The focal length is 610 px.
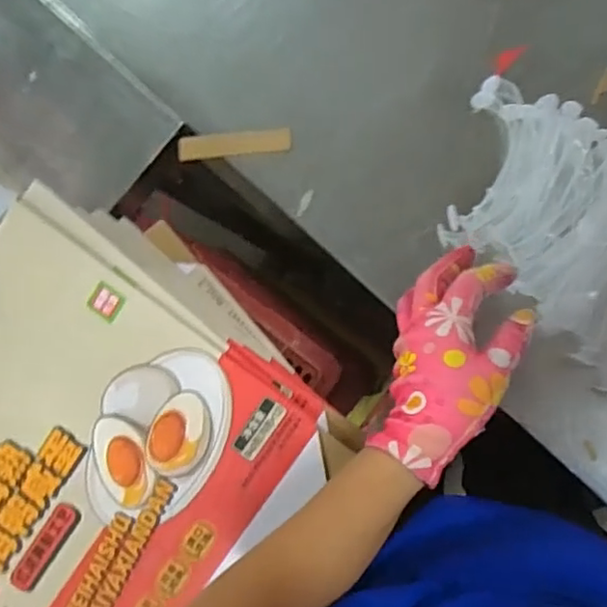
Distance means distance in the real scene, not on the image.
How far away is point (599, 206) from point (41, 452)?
0.494 metres

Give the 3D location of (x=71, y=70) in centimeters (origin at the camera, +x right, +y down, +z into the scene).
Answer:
(-21.1, -21.4, 66.3)

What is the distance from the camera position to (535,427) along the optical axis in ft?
1.637

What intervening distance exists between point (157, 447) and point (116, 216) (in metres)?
0.227

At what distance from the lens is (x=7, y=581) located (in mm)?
531

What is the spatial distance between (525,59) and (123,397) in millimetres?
445

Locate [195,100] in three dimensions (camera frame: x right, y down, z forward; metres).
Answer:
(-0.095, -0.187, 0.638)

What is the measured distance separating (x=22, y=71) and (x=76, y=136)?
0.069 m

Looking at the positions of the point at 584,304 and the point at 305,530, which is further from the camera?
the point at 584,304

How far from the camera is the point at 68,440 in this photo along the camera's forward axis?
1.726ft

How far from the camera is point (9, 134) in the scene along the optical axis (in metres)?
0.705

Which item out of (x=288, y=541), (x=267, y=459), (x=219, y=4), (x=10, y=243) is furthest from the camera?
(x=219, y=4)

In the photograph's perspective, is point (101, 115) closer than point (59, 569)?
No

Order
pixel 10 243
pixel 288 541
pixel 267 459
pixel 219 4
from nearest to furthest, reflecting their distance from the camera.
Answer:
pixel 288 541
pixel 267 459
pixel 10 243
pixel 219 4

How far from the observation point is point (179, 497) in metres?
0.500

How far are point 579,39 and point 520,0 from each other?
6.2 centimetres

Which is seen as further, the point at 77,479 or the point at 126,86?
the point at 126,86

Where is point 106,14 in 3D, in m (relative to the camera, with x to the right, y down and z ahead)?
(-0.179, -0.270, 0.671)

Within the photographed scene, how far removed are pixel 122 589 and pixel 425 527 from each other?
0.840ft

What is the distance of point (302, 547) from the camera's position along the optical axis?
0.349 m

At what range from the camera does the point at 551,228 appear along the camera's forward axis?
49.2cm

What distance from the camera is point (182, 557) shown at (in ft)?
1.635

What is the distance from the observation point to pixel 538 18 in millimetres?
544
